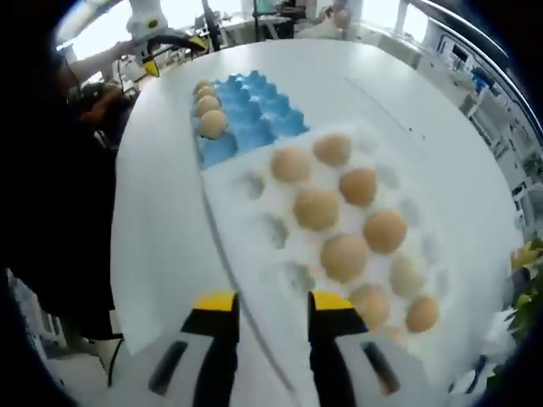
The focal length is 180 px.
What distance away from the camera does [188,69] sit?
1.389 feet

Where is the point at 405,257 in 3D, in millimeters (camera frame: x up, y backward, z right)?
(-48, -135, 128)

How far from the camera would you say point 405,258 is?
0.13m

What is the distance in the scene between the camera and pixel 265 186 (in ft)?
0.57

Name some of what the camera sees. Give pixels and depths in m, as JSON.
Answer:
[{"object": "blue egg tray", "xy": [246, 122], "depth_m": 0.227}, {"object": "white tray", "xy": [254, 246], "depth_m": 0.153}]

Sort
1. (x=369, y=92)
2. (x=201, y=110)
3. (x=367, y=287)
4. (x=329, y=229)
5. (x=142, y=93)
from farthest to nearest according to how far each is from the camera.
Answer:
(x=142, y=93), (x=369, y=92), (x=201, y=110), (x=329, y=229), (x=367, y=287)

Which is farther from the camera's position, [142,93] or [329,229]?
[142,93]

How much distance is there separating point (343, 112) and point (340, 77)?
0.563 ft

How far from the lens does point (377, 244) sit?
0.14 m

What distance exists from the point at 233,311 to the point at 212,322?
1.4 cm

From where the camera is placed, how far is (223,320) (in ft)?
0.24

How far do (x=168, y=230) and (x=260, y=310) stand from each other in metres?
0.15

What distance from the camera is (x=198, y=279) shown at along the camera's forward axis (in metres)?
0.17

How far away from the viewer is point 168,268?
17.6 centimetres

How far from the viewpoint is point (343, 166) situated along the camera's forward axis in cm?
17.9

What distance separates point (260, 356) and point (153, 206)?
0.756 feet

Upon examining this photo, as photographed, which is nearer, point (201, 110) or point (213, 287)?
point (213, 287)

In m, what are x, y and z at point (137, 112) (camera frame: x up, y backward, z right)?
(0.272, -0.337, -0.383)
